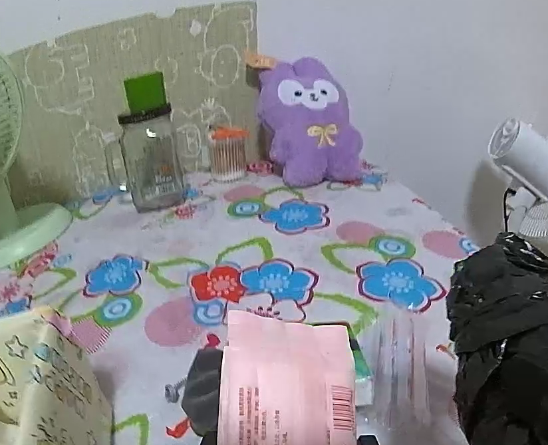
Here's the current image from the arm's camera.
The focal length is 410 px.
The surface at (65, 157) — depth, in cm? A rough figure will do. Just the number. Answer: 62
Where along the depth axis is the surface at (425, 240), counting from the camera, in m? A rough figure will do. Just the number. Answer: 0.43
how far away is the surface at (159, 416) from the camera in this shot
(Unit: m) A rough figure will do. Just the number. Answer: 0.24
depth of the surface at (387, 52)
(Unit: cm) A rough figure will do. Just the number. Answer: 67
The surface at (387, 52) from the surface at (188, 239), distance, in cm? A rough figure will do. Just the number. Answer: 49
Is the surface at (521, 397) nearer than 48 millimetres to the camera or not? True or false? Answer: False.
